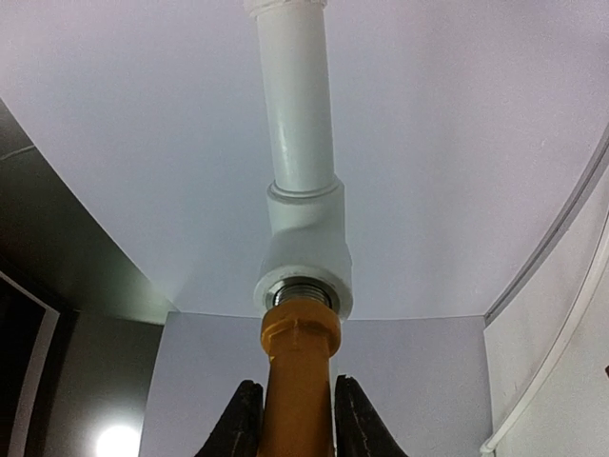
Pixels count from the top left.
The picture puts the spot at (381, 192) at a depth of 48.9 cm.
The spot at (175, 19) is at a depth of 28.9 cm.
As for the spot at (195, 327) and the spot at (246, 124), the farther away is the spot at (195, 327).
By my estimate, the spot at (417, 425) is 70.2 cm from the camera.
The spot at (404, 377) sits 78.9 cm from the camera.
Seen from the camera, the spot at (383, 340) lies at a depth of 86.7 cm.
